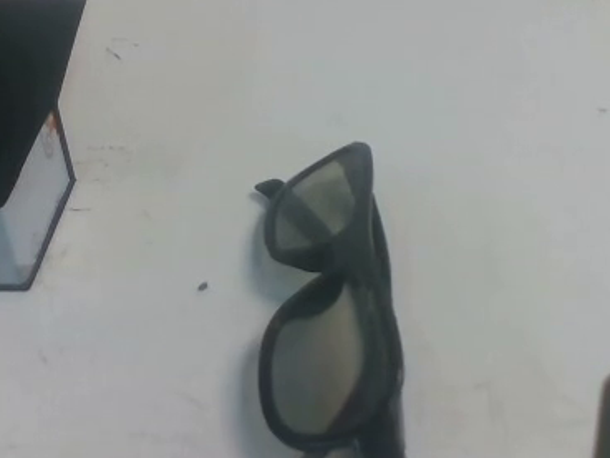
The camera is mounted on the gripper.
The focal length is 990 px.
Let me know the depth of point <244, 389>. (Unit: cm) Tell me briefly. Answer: The estimated depth of point <244, 389> from the camera is 31.0 centimeters.
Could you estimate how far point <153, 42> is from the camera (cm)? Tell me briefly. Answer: Point <153, 42> has a depth from the camera of 49.3 centimeters.
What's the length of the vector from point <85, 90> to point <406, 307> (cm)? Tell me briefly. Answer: From point <85, 90> to point <406, 307> it is 20.4 centimeters.
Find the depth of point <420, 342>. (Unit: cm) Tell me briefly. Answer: Point <420, 342> sits 32.3 centimeters from the camera.
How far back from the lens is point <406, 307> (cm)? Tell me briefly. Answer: Measured from the camera, point <406, 307> is 33.6 centimeters away.
